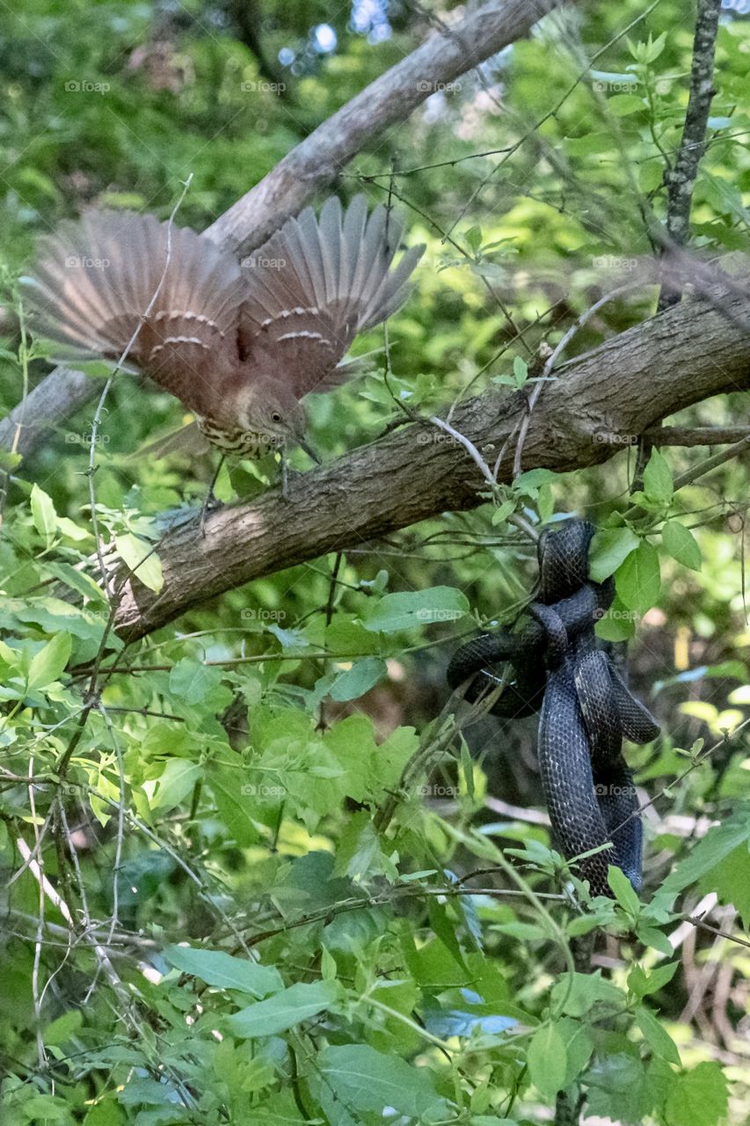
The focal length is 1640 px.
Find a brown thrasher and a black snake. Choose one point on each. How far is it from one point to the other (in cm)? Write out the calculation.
Brown thrasher: at (227, 310), depth: about 141.3 cm
Black snake: at (569, 708), depth: about 113.6 cm
Difference in the image plane: about 41.3 cm
Depth difference = 141.3 - 113.6 = 27.7 cm
Straight-line distance = sqrt(difference in the image plane^2 + depth difference^2) = sqrt(41.3^2 + 27.7^2) = 49.7 cm
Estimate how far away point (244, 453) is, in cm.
140.7
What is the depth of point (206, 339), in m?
1.404
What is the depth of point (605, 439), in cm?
117.3
